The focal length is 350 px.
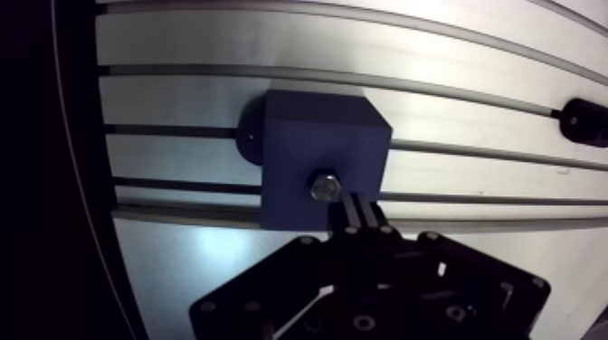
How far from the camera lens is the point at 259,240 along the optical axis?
302 mm

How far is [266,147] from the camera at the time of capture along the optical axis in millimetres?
197

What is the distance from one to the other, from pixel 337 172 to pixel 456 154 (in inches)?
5.66

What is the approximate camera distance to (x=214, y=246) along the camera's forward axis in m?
0.303

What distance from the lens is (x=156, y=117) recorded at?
257mm

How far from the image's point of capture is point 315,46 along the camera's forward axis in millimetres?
237

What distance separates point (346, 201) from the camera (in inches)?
6.56

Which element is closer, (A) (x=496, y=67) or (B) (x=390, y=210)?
(A) (x=496, y=67)

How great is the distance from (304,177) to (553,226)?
0.328 metres

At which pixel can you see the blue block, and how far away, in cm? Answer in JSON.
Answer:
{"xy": [317, 136], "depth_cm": 19.6}

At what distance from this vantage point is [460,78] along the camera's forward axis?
0.250 m

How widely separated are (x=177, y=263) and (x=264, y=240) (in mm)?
90

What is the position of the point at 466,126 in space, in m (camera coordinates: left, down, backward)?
(-0.151, -0.041, -0.270)

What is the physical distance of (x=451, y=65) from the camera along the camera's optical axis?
9.63 inches

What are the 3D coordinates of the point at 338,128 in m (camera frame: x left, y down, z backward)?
(-0.027, -0.025, -0.195)

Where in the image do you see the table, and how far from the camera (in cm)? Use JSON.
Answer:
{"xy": [451, 80], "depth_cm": 25.1}

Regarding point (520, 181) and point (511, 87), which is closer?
point (511, 87)

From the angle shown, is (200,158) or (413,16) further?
(200,158)

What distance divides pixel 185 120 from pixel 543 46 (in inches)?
12.47
